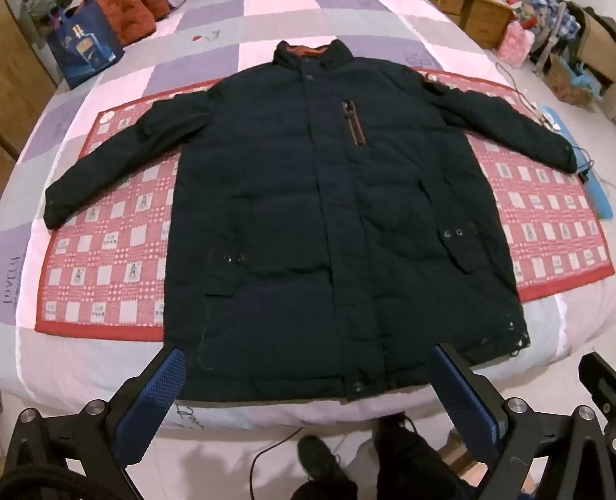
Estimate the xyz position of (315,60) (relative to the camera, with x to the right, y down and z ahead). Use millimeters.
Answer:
(26, -466, 445)

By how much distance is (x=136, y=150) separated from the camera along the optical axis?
0.39 m

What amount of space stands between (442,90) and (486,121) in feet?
0.41

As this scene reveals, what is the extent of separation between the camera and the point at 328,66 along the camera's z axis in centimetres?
43.9

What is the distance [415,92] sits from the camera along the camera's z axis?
42.3 cm

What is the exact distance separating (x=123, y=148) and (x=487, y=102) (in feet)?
2.82

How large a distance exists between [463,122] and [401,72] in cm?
19.1

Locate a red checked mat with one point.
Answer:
(108,254)

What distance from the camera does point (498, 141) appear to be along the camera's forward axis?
0.39 meters

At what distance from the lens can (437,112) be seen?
40.9 cm

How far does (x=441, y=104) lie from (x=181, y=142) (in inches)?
22.61

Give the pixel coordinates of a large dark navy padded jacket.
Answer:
(316, 215)

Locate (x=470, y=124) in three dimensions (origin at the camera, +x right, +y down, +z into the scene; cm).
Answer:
(37.1, -29.2, 39.3)

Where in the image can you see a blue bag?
[85,50]

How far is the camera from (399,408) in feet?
0.87

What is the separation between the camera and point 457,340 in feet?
0.93

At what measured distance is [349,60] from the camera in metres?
0.44
